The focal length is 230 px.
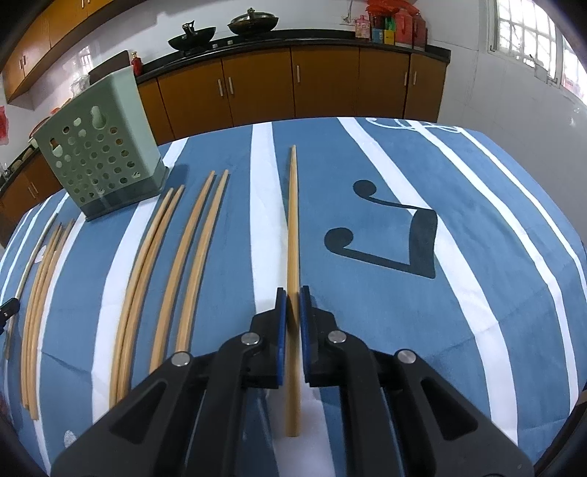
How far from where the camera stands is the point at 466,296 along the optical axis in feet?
0.390

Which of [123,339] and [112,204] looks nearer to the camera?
[123,339]

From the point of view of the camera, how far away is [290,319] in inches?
4.59

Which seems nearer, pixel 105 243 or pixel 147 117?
pixel 105 243

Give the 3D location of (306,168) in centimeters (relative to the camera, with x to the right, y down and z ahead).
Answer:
(1.4, -7.2, 22.0)

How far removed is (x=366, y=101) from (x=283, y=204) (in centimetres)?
142.4

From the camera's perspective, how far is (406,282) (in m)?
0.132

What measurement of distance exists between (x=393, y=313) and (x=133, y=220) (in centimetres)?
24.0

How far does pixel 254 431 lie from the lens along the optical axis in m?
0.081

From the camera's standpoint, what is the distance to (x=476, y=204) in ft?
0.586

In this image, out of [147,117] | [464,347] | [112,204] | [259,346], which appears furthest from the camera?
[147,117]

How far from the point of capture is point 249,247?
0.158 meters

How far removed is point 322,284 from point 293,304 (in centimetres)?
2.3

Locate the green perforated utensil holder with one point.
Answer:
(99, 150)

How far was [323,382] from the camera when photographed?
6.2 centimetres

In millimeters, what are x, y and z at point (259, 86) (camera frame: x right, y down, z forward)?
(-183, -855, 1039)

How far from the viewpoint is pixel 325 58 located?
96.3 centimetres

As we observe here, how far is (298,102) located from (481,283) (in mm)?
1345
